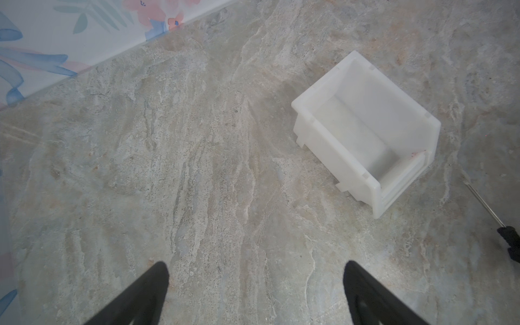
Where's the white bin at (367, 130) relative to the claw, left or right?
I'm going with right.
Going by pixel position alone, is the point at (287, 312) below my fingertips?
Yes.
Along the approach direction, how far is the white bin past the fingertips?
22.7 cm or so.
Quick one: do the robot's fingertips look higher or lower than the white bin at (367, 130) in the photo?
In the photo, the robot's fingertips appear lower than the white bin at (367, 130).
